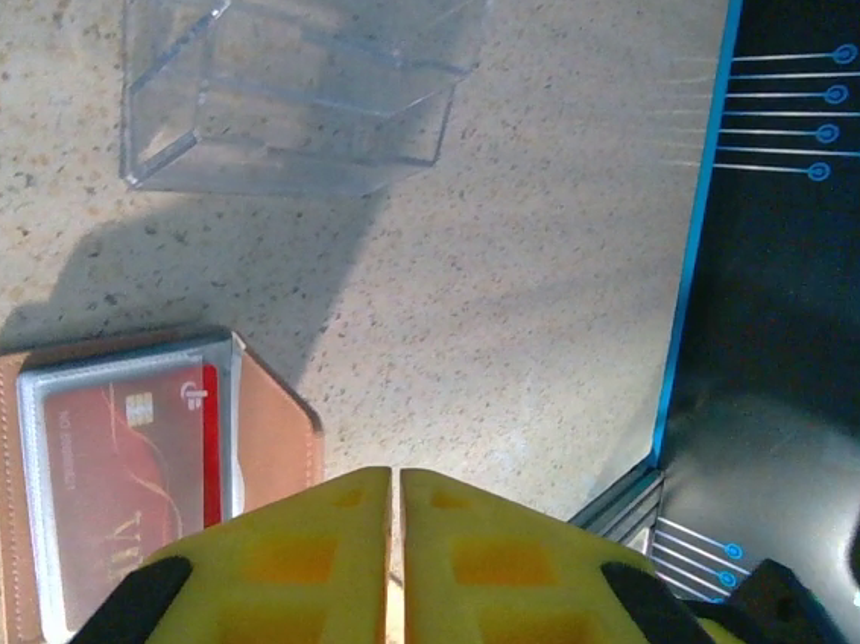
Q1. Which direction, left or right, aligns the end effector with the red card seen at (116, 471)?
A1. left

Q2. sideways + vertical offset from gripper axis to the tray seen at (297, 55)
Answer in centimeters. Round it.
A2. 4 cm to the left / 5 cm up

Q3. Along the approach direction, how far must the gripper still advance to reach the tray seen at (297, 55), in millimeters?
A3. 177 mm

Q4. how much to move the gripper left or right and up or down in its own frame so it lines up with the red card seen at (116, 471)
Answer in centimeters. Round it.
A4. 9 cm to the left / 7 cm down

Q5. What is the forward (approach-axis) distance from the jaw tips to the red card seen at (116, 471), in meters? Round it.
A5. 0.08 m

